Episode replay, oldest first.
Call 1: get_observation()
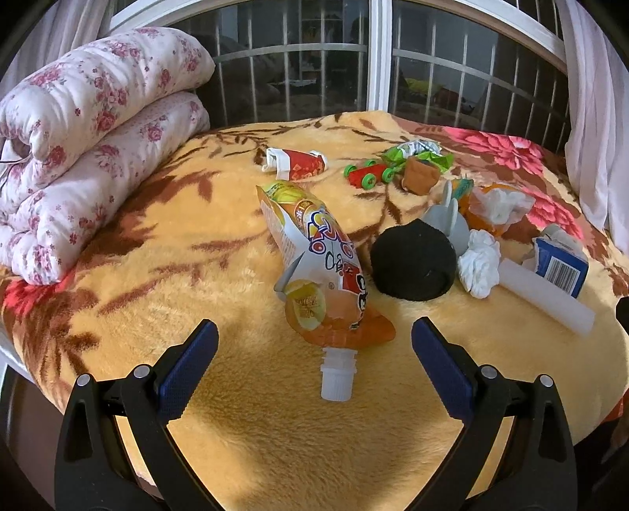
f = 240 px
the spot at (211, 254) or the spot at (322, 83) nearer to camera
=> spot at (211, 254)
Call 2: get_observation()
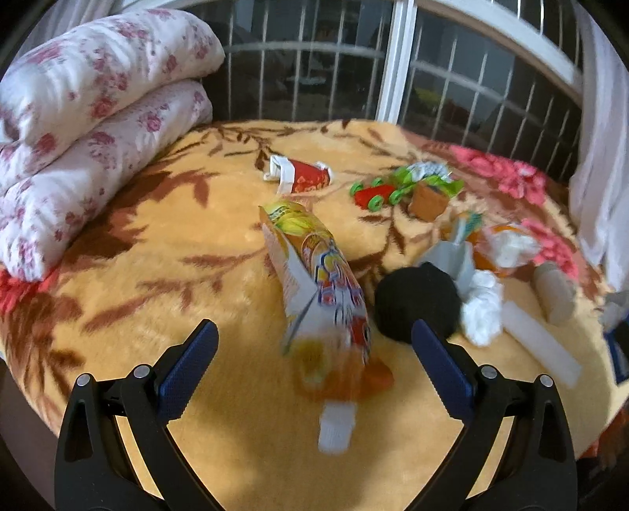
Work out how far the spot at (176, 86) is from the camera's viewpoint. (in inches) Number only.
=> 13.0
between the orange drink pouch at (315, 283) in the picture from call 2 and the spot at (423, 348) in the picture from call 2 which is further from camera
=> orange drink pouch at (315, 283) in the picture from call 2
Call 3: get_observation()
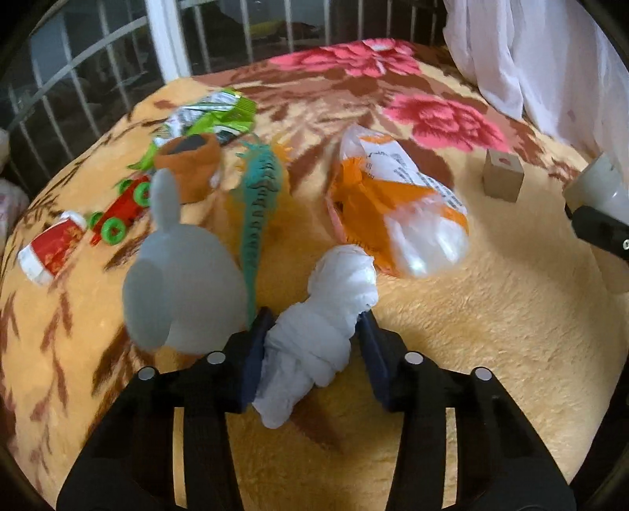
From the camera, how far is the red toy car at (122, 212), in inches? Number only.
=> 5.4
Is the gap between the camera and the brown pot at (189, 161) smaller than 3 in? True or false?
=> false
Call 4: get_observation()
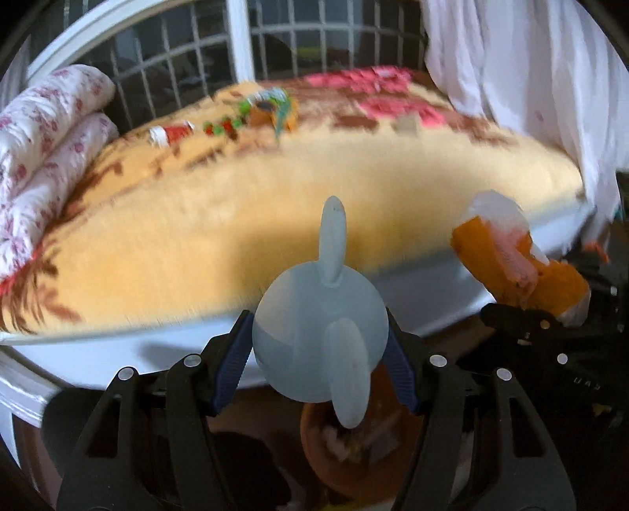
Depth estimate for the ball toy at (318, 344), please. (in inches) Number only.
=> 3.0
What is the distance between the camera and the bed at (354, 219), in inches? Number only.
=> 7.6
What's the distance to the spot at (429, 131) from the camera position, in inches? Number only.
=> 14.6
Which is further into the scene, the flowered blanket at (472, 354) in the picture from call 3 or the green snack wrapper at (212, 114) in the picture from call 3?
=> green snack wrapper
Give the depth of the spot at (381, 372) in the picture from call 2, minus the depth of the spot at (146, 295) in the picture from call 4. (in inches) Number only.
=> -0.9
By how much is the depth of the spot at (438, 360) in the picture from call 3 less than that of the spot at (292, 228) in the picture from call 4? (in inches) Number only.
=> 3.5
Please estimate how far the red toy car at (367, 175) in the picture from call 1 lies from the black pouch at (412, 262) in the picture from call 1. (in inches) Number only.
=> 6.3
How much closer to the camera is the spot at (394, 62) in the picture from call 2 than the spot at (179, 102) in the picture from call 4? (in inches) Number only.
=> 9.1
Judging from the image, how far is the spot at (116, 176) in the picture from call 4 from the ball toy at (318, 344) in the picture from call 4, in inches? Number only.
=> 18.4
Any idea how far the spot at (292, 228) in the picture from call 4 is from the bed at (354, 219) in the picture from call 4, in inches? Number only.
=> 2.0
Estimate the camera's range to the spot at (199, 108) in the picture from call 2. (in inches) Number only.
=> 16.0
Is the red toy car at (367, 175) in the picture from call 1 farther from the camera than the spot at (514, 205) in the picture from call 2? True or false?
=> false
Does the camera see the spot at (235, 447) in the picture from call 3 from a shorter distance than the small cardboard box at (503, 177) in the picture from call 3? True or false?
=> true
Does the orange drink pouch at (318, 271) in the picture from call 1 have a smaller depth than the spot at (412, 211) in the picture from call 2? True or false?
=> true
